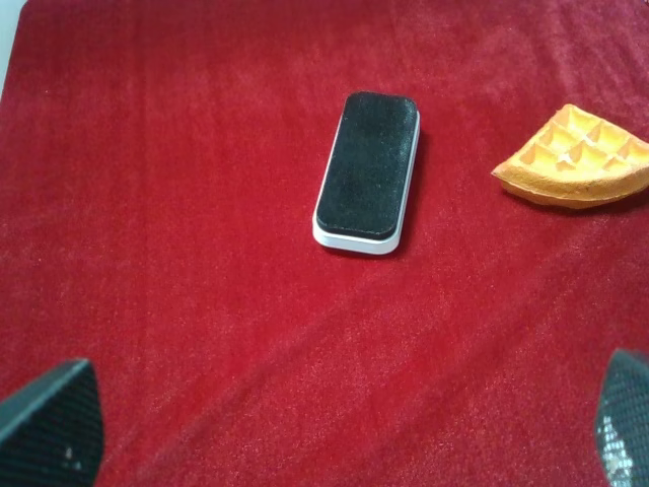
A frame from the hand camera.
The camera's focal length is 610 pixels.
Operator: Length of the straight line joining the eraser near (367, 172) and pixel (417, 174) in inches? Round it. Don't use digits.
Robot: two inches
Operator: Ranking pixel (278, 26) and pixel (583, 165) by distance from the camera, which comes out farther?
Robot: pixel (278, 26)
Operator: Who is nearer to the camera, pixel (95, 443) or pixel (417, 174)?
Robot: pixel (95, 443)
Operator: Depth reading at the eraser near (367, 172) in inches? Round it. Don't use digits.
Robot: seventeen inches
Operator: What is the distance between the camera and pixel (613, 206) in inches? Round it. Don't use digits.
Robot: seventeen inches
